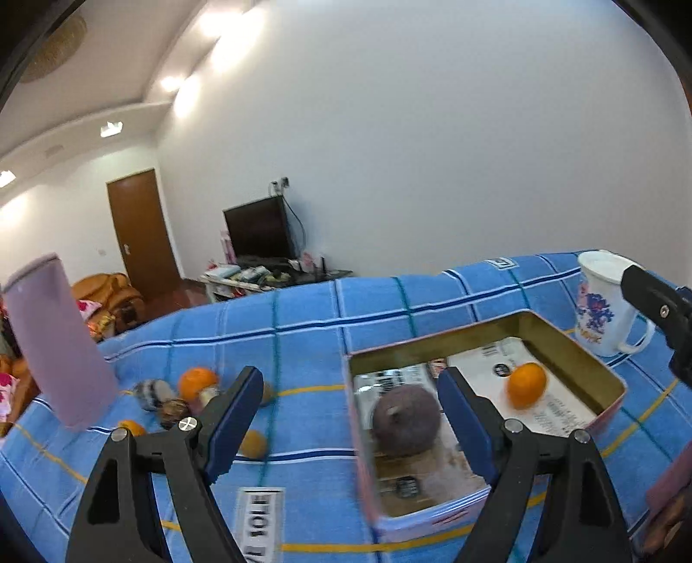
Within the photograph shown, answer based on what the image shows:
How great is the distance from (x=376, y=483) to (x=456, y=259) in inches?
47.56

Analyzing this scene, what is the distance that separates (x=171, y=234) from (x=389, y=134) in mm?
4013

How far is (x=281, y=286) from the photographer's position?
1.540 meters

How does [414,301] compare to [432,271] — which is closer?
[414,301]

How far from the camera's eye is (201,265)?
317.9 centimetres

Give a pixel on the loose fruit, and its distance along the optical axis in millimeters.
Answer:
(197, 383), 237 millimeters

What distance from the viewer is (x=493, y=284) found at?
0.965 ft

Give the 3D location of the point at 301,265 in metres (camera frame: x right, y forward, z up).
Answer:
(-0.290, 1.630, 0.207)

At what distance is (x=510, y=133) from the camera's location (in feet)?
2.572

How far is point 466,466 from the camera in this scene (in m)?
0.146

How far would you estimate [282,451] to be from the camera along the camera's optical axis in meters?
0.185

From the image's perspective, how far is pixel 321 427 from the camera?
0.208 metres

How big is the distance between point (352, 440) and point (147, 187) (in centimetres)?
475.6

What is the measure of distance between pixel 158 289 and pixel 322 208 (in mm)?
3551

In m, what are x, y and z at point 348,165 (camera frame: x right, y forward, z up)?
(0.002, 1.338, 0.734)

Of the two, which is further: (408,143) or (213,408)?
(408,143)

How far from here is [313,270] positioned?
157.6cm

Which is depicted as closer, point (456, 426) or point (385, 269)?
point (456, 426)
